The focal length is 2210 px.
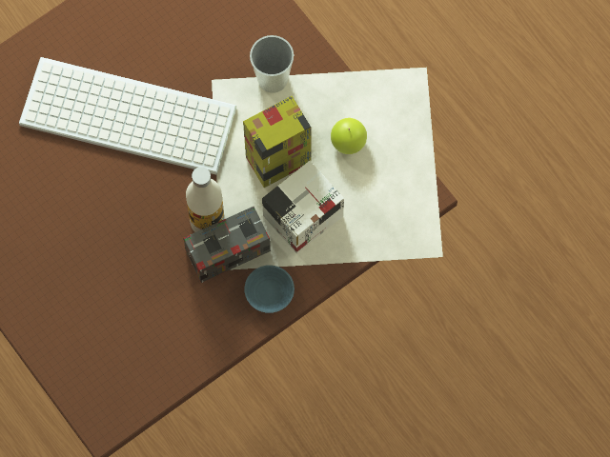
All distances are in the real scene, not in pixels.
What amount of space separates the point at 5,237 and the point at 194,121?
0.385 meters

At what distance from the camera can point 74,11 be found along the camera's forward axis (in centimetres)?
393.8

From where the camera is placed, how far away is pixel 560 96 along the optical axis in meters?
4.903

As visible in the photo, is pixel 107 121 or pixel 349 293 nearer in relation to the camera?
pixel 107 121

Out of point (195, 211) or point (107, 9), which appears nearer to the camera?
point (195, 211)

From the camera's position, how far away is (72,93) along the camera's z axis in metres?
3.870

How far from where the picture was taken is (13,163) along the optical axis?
384.9cm

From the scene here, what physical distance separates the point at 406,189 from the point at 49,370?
0.688 meters

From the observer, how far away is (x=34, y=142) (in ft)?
12.667

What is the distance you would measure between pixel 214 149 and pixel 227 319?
0.991 feet

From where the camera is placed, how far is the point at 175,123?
12.641ft

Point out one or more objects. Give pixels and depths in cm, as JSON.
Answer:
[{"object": "cup", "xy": [272, 62], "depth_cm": 388.9}, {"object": "bowl", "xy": [269, 288], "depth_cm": 377.2}]

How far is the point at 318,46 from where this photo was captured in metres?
3.917

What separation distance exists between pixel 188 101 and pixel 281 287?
374 millimetres

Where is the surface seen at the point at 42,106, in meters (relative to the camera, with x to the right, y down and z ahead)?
(-0.458, -0.214, 3.863)

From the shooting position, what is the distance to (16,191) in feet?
12.573

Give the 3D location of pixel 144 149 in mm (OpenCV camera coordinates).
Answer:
(-279, -138, 3840)

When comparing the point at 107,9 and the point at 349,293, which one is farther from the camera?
the point at 349,293
